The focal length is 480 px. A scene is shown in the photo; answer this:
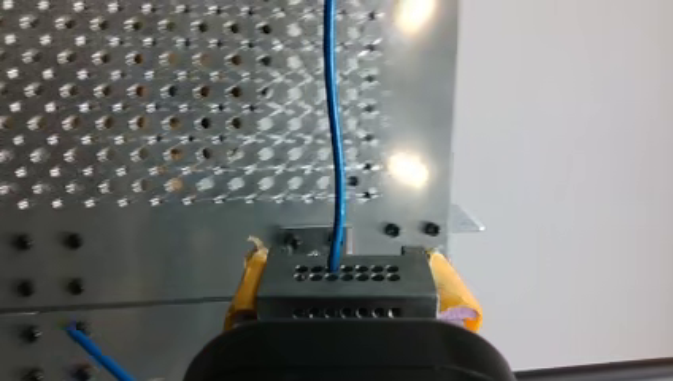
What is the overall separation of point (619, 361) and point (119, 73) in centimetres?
46.2

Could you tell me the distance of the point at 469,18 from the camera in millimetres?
339

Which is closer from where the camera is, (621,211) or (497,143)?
(497,143)

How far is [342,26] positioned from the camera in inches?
12.50

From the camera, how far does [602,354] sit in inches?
16.32

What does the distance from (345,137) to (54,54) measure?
0.616 feet

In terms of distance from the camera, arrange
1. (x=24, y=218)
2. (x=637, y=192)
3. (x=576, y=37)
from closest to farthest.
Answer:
(x=24, y=218)
(x=576, y=37)
(x=637, y=192)

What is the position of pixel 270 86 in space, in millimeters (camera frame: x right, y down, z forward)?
(-45, -78, 316)

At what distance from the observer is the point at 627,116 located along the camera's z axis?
14.64 inches

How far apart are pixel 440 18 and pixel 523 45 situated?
69 mm

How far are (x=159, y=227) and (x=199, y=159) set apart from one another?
0.052 metres

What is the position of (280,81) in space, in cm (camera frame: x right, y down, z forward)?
(-3.9, -8.1, 31.6)

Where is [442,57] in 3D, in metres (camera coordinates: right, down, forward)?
(0.071, -0.101, 0.331)

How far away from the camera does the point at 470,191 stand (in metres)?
0.361

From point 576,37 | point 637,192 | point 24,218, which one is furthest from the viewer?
point 637,192

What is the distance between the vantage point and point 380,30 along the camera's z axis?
0.322 m

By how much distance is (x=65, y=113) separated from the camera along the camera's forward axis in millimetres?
300

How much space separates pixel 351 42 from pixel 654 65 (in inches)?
9.45

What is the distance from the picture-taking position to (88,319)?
0.318 m

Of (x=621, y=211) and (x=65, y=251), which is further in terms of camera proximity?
(x=621, y=211)

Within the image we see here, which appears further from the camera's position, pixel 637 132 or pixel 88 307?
pixel 637 132

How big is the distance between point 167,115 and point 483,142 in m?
0.223

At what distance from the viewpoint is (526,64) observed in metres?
0.352
